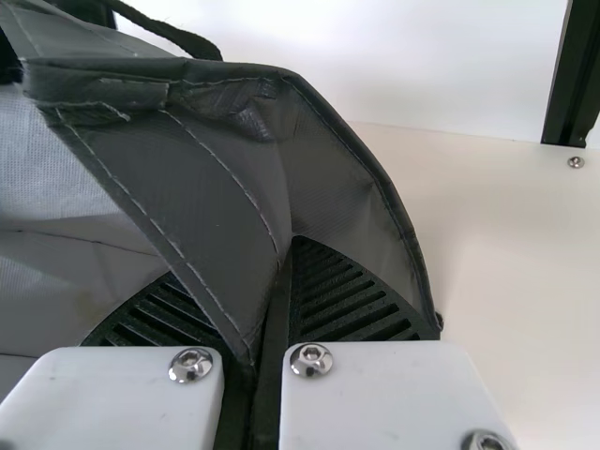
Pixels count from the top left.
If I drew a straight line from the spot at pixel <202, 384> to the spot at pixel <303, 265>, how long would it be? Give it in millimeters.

49 millimeters.

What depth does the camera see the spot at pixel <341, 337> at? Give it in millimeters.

80 millimeters.

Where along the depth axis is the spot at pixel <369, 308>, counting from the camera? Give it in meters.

0.09 meters.

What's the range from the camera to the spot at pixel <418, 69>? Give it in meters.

0.38 meters.

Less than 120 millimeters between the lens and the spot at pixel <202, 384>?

Yes.

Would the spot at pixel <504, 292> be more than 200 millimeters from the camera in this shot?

Yes.

